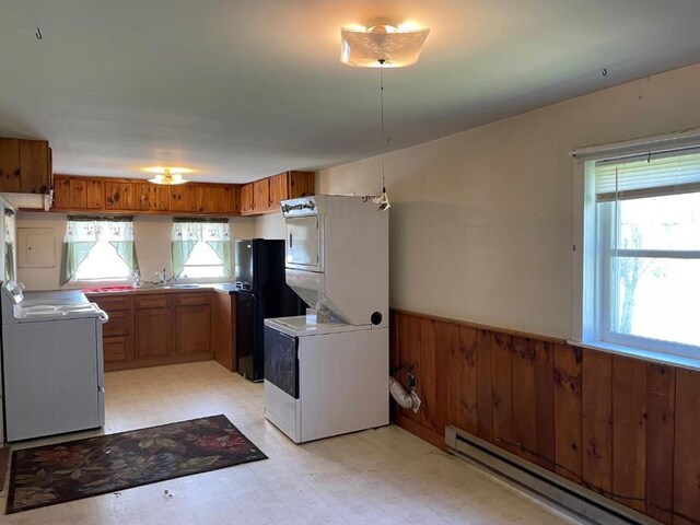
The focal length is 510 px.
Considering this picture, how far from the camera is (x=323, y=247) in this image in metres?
3.75

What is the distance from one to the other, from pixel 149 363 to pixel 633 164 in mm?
5400

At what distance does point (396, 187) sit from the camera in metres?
4.18

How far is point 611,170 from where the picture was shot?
8.34 feet

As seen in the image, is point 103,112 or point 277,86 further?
point 103,112

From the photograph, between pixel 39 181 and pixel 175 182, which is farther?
pixel 175 182

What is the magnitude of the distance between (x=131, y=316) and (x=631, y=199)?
5230 millimetres

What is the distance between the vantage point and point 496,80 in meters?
2.34

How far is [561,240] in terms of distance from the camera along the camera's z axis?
274 centimetres

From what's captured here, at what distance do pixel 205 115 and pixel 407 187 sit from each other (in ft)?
5.63

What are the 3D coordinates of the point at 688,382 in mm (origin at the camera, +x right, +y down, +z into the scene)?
(1449, 513, 2186)

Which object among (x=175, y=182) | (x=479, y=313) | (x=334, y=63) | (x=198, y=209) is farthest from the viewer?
(x=198, y=209)

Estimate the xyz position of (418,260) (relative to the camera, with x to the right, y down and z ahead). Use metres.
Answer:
(0.53, -0.01, 3.92)

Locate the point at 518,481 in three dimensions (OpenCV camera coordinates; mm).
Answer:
(967, 1255, 2922)

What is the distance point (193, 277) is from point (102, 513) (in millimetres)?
4281

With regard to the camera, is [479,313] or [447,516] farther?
[479,313]

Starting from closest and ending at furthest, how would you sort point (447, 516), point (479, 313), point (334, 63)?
point (334, 63)
point (447, 516)
point (479, 313)

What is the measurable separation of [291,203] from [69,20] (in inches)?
97.6

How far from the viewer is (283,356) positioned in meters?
3.78

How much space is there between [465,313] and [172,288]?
398 centimetres

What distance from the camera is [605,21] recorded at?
1.70 m

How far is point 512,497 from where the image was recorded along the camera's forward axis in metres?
2.87

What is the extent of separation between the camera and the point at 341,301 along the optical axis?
3805mm
